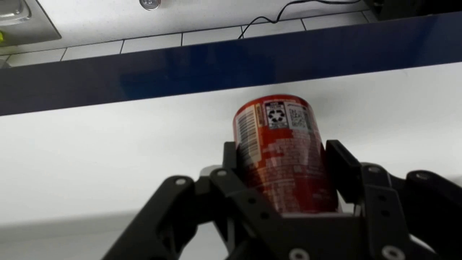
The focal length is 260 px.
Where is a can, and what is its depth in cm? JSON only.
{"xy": [278, 140], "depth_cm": 14.5}
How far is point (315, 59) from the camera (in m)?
0.248
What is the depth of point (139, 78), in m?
0.253
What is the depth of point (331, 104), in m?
0.256
